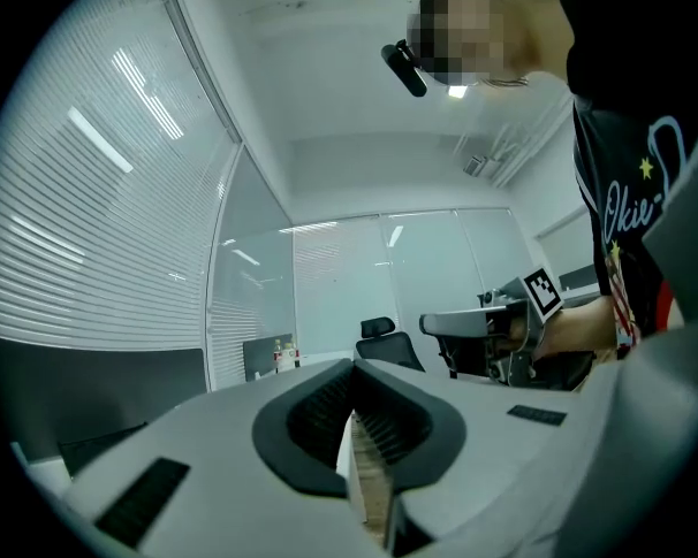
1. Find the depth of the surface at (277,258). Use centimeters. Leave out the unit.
160.4
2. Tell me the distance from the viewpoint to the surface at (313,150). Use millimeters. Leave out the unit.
2357
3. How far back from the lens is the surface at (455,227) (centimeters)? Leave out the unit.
214.0
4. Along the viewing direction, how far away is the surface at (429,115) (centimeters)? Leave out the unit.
184.4
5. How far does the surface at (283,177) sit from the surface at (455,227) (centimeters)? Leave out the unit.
238.3
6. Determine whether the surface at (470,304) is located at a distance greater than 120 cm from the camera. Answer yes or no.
Yes
